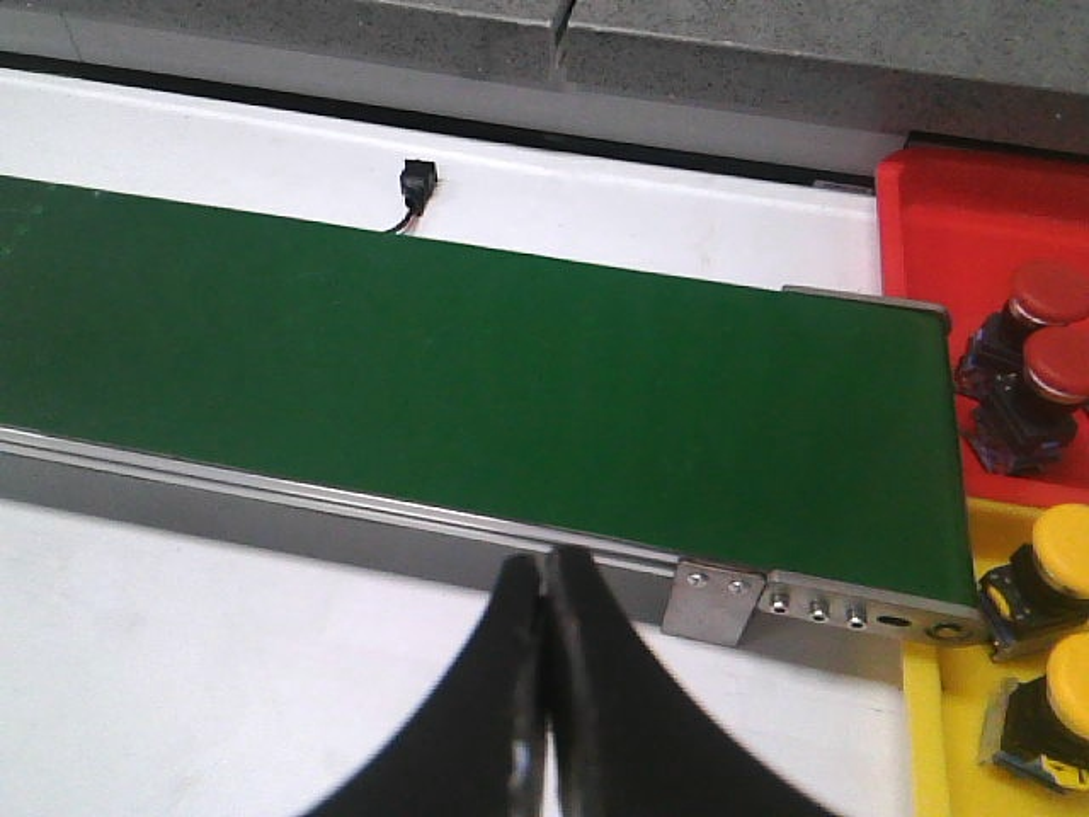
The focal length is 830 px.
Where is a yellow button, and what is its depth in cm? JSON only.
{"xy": [1060, 531], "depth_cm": 31.4}
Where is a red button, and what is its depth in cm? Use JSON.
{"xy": [1049, 290], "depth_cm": 38.8}
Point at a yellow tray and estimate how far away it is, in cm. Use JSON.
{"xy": [950, 685], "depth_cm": 35.3}
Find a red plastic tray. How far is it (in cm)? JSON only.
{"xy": [965, 217], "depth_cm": 52.5}
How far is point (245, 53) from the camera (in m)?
0.578
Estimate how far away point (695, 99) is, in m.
0.513
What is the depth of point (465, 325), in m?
0.385
